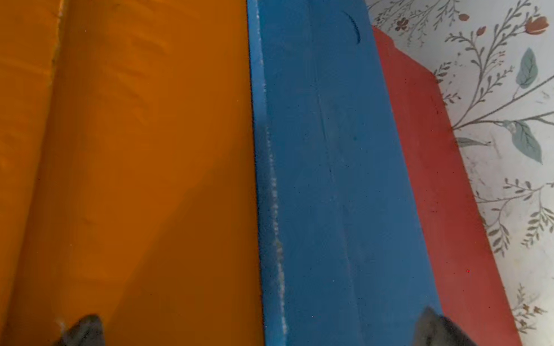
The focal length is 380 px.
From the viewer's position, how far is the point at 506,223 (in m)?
0.30

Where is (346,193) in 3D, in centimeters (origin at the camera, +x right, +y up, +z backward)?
(3.3, -0.8, -18.4)

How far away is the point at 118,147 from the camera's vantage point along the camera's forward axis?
119 millimetres

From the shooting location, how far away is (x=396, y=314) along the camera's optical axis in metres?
0.18

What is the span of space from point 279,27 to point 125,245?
126 millimetres

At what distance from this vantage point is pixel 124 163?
119 millimetres

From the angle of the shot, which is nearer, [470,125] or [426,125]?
[426,125]

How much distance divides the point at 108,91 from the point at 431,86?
0.30m

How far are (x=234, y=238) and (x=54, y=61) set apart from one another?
0.263 ft

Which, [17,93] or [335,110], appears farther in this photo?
[335,110]

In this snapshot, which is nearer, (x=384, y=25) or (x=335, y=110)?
(x=335, y=110)

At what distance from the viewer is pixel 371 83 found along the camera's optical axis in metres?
0.24

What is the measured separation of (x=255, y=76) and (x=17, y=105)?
98 millimetres

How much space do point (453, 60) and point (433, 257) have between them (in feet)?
0.66

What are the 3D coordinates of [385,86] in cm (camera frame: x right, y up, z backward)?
(7.3, 5.6, -25.2)

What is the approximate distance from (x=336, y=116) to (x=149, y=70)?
101 millimetres

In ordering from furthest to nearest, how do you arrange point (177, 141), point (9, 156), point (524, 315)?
1. point (524, 315)
2. point (177, 141)
3. point (9, 156)

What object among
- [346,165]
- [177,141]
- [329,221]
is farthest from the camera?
[346,165]

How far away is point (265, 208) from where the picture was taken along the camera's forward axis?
0.498ft

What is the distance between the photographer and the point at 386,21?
416mm

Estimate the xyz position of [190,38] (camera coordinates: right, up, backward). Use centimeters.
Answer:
(-3.7, 5.4, -15.6)

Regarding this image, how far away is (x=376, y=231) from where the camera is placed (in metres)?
0.19

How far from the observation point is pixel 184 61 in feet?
0.49
